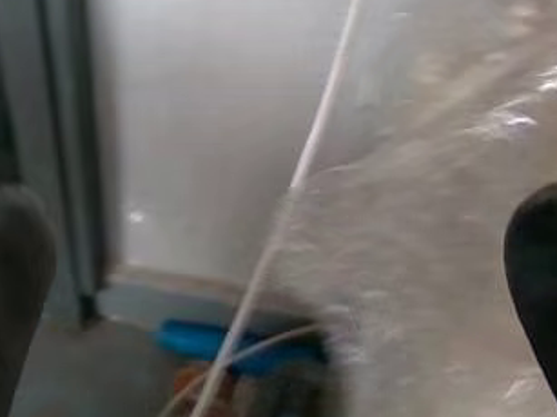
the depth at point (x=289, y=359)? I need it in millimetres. ~939 millimetres
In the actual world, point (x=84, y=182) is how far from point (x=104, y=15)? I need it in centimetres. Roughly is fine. ~21 centimetres
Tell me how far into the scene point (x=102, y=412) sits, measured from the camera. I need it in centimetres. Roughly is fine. ~95 centimetres
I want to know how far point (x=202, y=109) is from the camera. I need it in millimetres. ~822 millimetres
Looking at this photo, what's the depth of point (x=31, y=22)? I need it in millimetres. ~714 millimetres
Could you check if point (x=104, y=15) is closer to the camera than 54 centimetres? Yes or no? No
